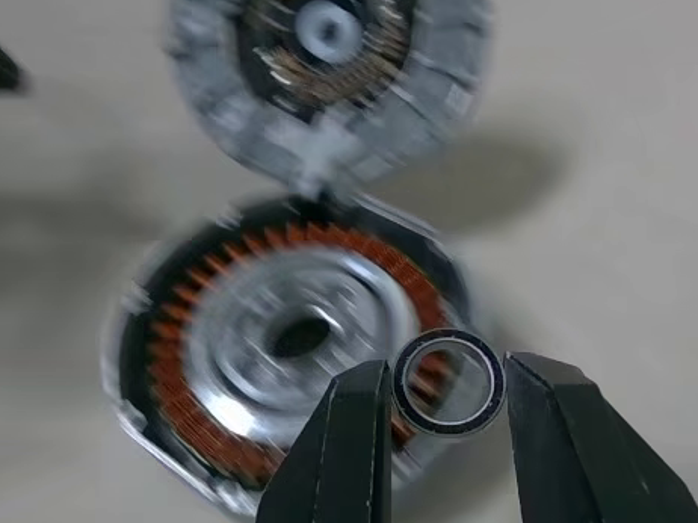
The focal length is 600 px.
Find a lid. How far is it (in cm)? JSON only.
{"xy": [330, 64], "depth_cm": 17.6}
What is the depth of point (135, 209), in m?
0.210
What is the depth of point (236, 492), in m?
0.134
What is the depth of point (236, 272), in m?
0.168
